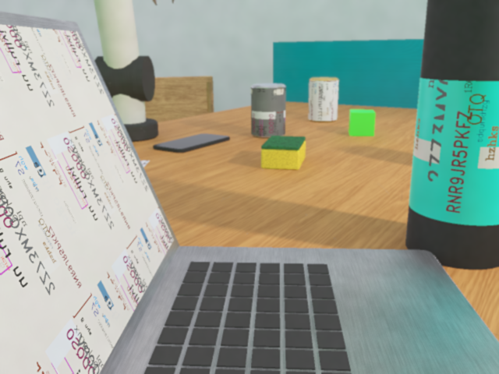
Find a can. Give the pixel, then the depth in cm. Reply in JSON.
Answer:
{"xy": [323, 99], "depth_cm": 117.6}

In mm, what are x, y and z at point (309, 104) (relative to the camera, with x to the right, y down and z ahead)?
(156, -215, 1205)

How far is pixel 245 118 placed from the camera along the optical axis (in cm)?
129.3

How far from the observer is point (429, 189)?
1.294 ft

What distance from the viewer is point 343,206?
21.77 inches

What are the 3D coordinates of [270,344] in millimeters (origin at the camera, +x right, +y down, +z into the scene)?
(13, 92, 274)

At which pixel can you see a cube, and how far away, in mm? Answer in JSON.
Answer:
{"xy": [362, 122], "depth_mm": 993}

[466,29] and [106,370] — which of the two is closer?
[106,370]

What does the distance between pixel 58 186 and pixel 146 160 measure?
53.8cm

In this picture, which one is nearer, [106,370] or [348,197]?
[106,370]

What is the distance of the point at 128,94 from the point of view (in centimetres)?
95.4

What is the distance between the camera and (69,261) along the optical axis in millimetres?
248

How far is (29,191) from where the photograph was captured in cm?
23.6

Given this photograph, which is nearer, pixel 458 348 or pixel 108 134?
pixel 458 348

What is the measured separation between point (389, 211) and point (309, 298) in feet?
0.808

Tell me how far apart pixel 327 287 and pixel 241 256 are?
0.084m

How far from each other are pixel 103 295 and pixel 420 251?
26.6 centimetres

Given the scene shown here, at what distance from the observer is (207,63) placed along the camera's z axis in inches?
141.17

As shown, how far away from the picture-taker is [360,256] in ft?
1.283
